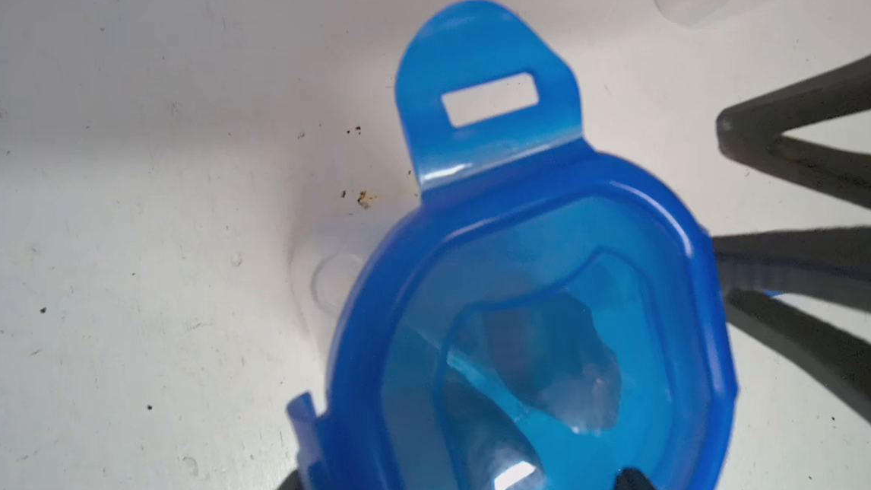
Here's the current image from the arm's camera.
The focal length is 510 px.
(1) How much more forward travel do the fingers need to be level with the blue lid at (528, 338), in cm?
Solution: The blue lid at (528, 338) is 1.3cm ahead.
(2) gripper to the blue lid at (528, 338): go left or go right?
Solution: The answer is right.
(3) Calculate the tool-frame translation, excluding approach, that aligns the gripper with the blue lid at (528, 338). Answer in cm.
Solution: The gripper should go 1.6cm right and 2.1cm up.
